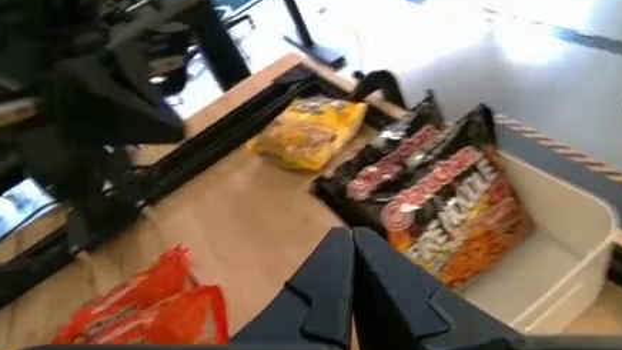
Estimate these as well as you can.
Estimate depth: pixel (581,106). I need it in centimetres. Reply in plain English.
About 170 cm.
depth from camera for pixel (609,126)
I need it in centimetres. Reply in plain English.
Close to 158 cm.
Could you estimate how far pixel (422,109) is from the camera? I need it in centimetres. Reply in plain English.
It's 42 cm away.
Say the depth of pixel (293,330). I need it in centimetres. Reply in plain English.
6 cm or so.
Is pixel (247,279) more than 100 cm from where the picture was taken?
No.
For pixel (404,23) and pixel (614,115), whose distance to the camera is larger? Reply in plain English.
Looks like pixel (404,23).
